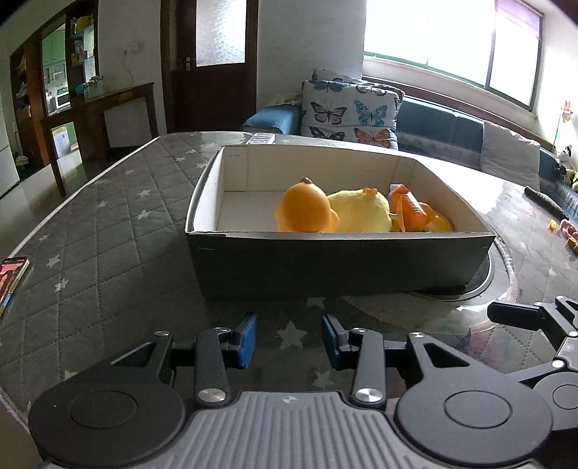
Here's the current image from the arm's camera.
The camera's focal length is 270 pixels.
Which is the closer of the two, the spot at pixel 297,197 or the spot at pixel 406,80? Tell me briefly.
The spot at pixel 297,197, by the look of it.
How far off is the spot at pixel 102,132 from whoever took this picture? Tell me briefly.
Close to 206.8 cm.
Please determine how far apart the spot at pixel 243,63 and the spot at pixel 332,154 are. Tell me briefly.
Estimated: 210.6 cm.
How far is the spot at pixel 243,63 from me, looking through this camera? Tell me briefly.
About 179.9 cm.
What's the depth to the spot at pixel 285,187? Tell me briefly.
The spot at pixel 285,187 sits about 36.3 cm away.
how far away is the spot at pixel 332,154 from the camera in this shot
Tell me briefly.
It's 34.0 cm away.
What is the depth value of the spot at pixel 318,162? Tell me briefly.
The spot at pixel 318,162 sits about 34.6 cm away.
